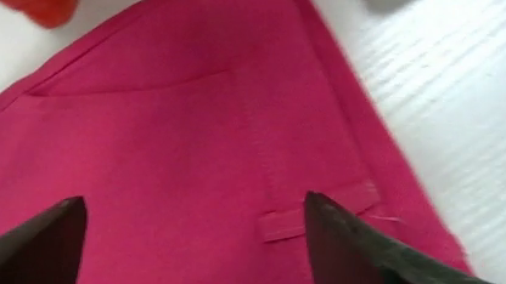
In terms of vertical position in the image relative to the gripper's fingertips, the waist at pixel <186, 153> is further up.
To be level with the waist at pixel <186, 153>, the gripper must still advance 0.068 meters.
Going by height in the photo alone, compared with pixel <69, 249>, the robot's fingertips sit higher.
